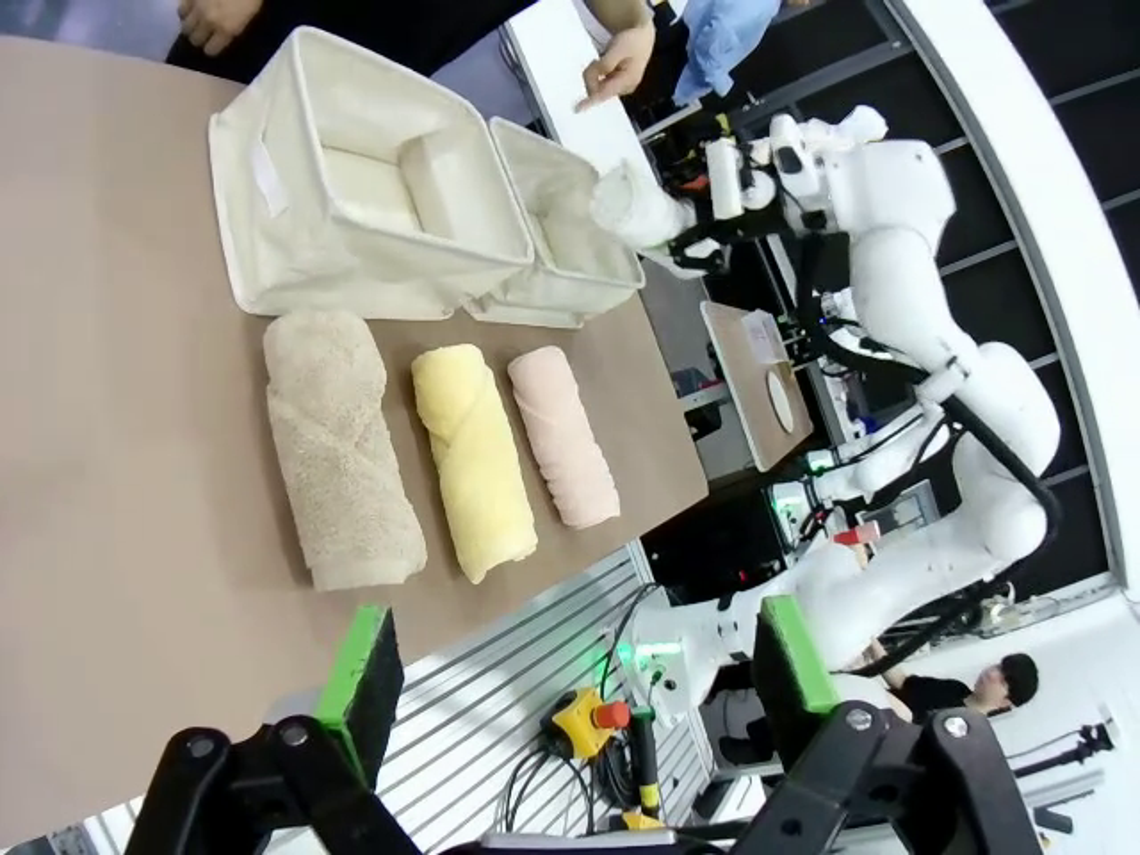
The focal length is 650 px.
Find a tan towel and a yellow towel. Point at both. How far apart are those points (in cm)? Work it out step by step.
Tan towel: pixel (358, 526), depth ≈ 42.1 cm
Yellow towel: pixel (456, 396), depth ≈ 58.5 cm
Difference across the image ≈ 10.6 cm
Depth difference = 58.5 - 42.1 = 16.4 cm
Straight-line distance = sqrt(difference across the image^2 + depth difference^2) = sqrt(10.6^2 + 16.4^2) = 19.5 cm
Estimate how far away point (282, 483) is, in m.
0.464
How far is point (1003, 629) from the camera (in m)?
3.499
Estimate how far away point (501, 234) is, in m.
0.657
